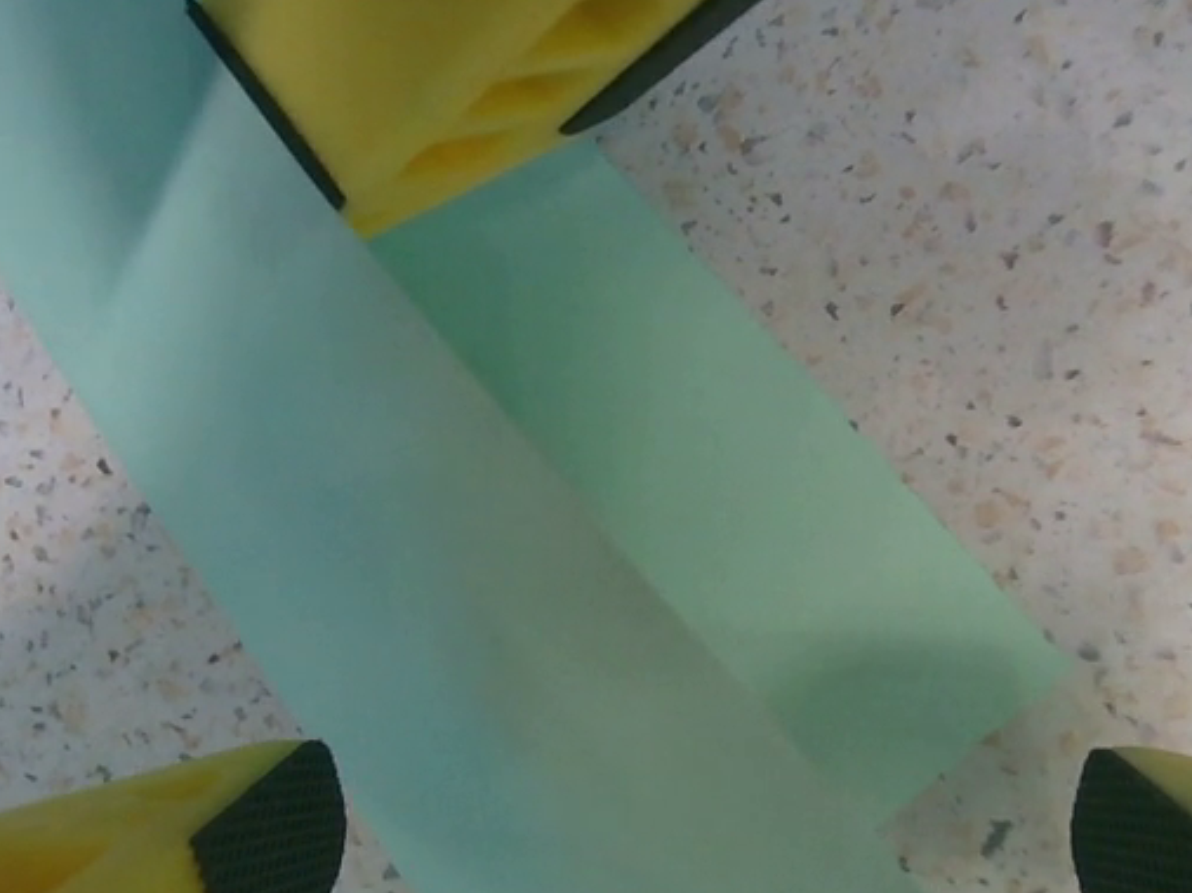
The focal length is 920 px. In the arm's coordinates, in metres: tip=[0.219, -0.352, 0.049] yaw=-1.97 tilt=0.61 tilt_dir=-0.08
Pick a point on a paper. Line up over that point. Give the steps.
Paper: at (773, 526)
Spot straight below the gripper: (762, 722)
Error right in the picture ≈ 0.002 m
Error up in the picture ≈ 0.028 m
Picture right, in the arm's axes = (cos(yaw), sin(yaw)) = (cos(-1.97), sin(-1.97)) = (-0.389, -0.921)
Picture up, in the arm's axes = (-sin(yaw), cos(yaw)) = (0.921, -0.389)
Move = error right × picture right + error up × picture up = 0.002 × (-0.389, -0.921) + 0.028 × (0.921, -0.389) = (0.025, -0.013) m
Target = tip + move = (0.219, -0.352) + (0.025, -0.013) = (0.244, -0.365) m
Distance to move = √(0.025² + (-0.013)²) = 0.028 m
Lined up already (within 0.02 m)? 0.028 ≥ 0.02, so no
